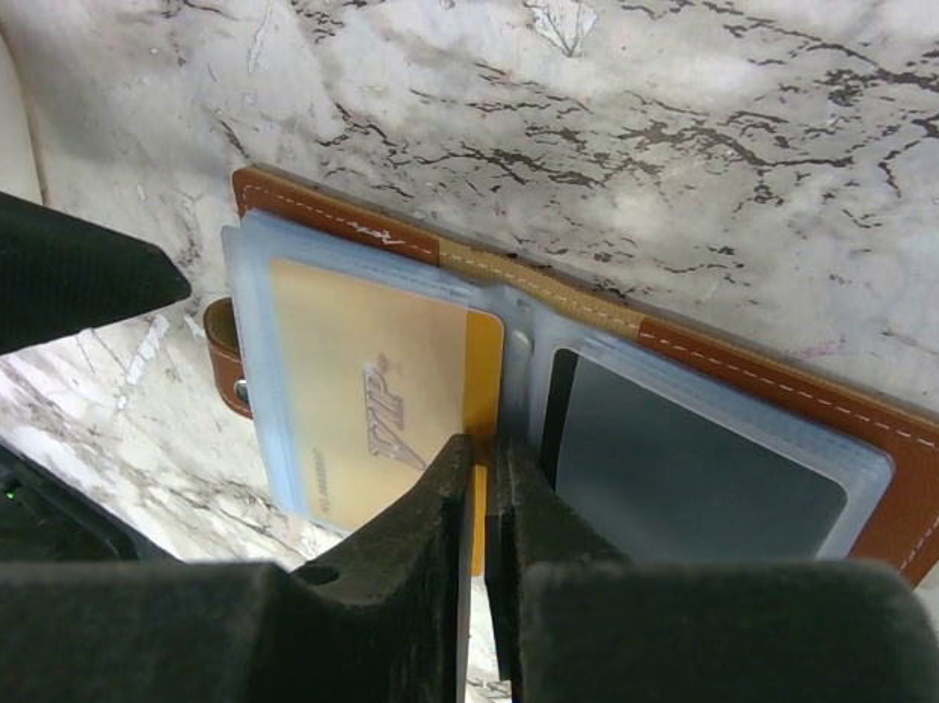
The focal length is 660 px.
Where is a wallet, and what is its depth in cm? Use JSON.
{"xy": [397, 338], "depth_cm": 13.9}
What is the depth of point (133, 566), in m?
0.034
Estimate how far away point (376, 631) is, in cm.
4.6
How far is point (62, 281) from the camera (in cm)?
12.4
